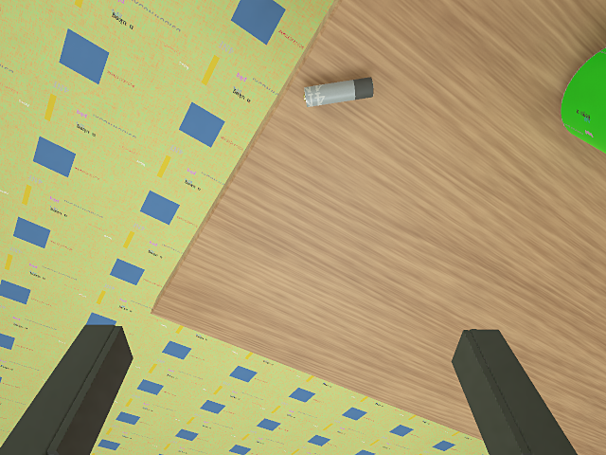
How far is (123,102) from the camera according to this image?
1.012 m

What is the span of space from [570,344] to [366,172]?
365 mm

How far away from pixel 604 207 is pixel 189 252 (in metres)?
0.399

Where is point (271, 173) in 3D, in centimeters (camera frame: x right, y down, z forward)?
(-2.8, -4.7, 32.1)

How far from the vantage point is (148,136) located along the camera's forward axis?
42.01 inches

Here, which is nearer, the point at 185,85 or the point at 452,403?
the point at 452,403

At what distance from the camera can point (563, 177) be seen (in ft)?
1.074

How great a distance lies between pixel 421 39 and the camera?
0.263 meters

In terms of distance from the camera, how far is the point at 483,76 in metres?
0.278

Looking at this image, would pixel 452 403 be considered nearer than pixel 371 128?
No

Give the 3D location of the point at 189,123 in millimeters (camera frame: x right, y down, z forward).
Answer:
(-321, -295, 1047)

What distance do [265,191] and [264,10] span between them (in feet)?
2.462

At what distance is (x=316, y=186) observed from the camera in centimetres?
32.8

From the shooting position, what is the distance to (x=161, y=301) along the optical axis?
0.406m

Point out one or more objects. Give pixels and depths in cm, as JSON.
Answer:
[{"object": "battery", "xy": [339, 92], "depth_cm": 26.9}]

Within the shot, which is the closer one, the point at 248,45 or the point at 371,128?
the point at 371,128

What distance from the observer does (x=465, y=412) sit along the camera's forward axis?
0.545m

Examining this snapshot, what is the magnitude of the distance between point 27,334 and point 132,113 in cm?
113.6
